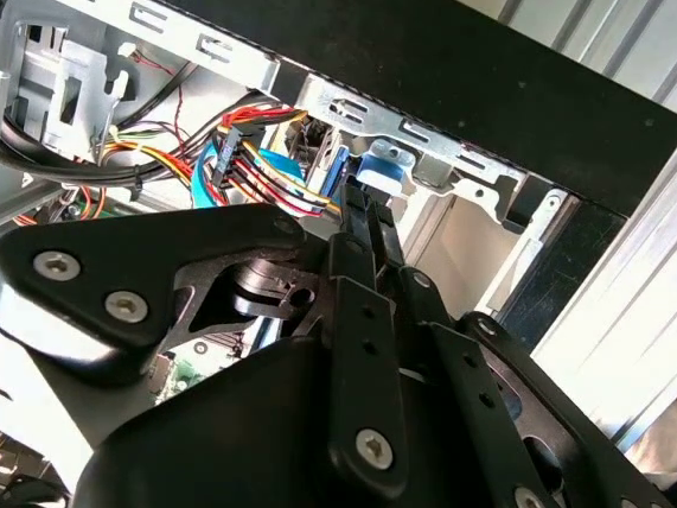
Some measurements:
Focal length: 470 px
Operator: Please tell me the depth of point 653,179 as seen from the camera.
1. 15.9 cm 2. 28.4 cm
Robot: 1. 15.9 cm
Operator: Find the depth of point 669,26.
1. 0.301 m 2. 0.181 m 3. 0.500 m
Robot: 1. 0.301 m
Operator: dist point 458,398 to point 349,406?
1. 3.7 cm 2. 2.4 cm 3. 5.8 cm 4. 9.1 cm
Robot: 2. 2.4 cm
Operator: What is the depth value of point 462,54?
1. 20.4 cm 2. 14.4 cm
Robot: 2. 14.4 cm
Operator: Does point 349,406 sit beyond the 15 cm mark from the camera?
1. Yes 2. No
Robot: 2. No
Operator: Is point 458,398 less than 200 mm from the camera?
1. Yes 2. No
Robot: 1. Yes
